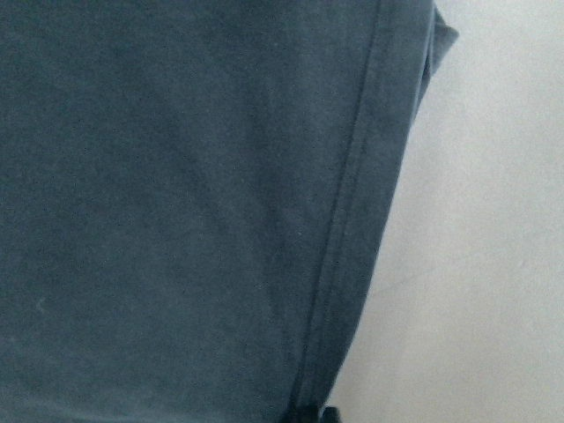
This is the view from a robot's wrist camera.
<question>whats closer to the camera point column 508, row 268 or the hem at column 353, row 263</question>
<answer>The hem at column 353, row 263.</answer>
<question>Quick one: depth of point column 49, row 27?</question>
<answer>0.167 metres.</answer>
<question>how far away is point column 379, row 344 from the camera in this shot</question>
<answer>0.184 metres.</answer>
